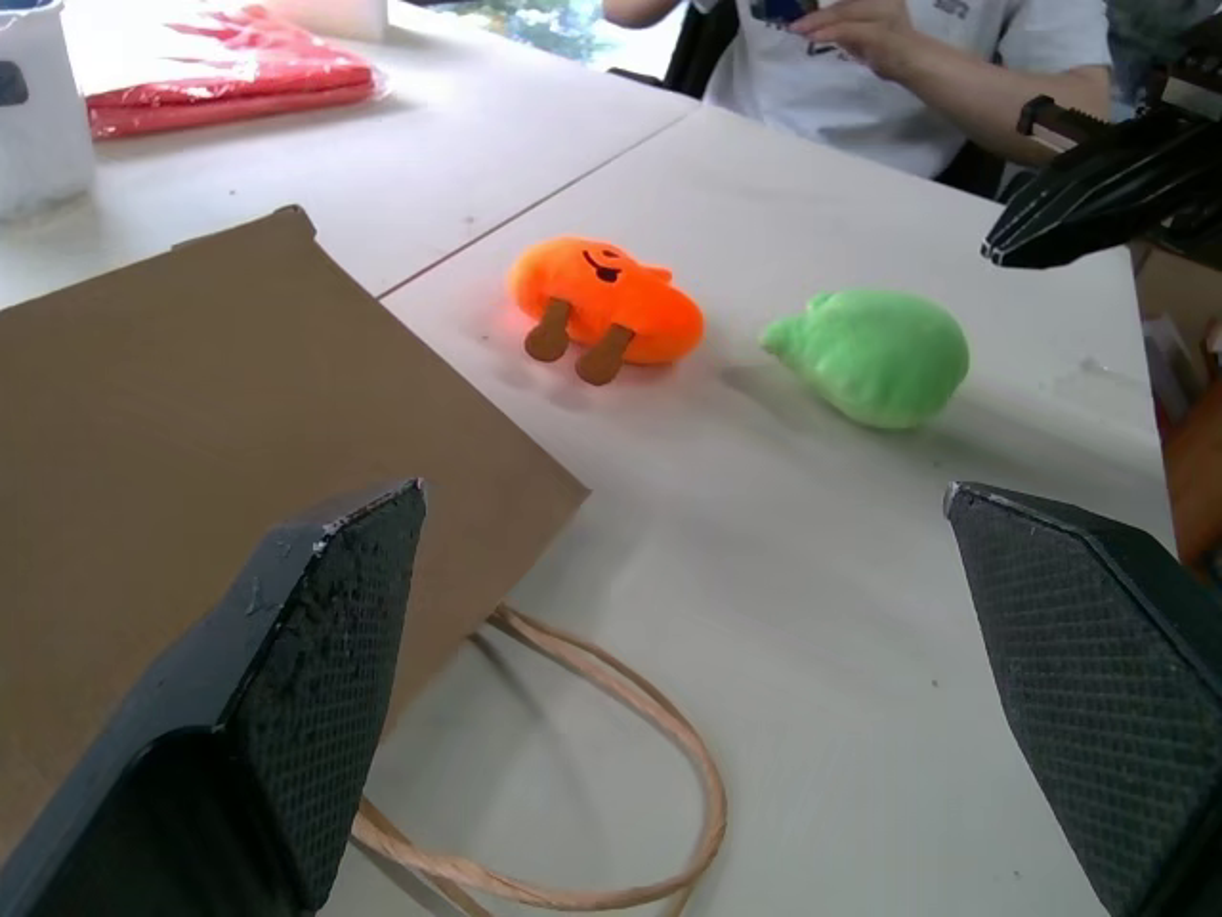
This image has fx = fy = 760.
Operator: Whats the length of the orange plush toy located at (613, 304)
Answer in centimetres. Round it. Reply in plain English.
Robot: 9 centimetres, roughly.
Operator: To pick up the green plush toy located at (884, 354), how wide is it across (centimetres)? Round it. Reply in plain English.
Robot: I'd put it at 8 centimetres.
